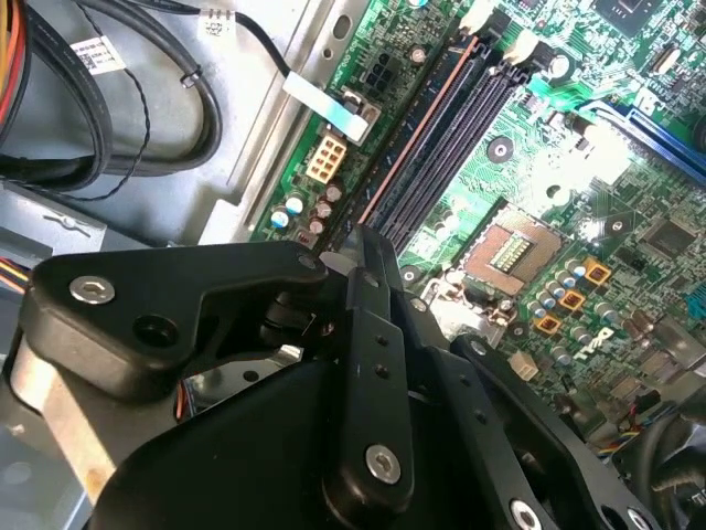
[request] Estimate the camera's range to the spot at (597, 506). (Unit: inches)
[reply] roughly 3.0 in
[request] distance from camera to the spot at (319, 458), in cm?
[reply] roughly 6.8 cm
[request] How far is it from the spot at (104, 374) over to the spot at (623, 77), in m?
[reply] roughly 0.212 m
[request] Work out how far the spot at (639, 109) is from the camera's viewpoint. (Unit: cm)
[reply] roughly 18.0 cm
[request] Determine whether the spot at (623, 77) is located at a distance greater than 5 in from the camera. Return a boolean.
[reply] true
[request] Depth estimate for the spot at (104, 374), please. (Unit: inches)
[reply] roughly 2.5 in
